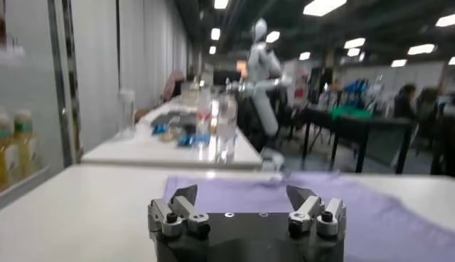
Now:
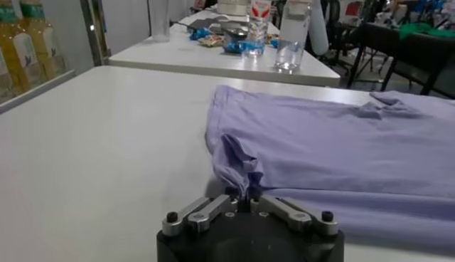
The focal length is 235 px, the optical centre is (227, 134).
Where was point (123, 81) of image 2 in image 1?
[92, 177]
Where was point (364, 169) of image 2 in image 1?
hidden
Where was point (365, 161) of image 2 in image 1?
hidden
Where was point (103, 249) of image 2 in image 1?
out of view
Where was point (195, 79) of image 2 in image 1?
[149, 172]
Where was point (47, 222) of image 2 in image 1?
out of view
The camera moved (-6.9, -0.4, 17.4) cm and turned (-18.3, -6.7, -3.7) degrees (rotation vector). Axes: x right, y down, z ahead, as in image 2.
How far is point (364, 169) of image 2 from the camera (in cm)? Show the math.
Same point in image 1: hidden, so can't triangulate
Estimated depth ~ 28.2 cm
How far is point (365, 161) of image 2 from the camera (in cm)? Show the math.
Same point in image 1: hidden, so can't triangulate
Estimated depth ~ 29.1 cm
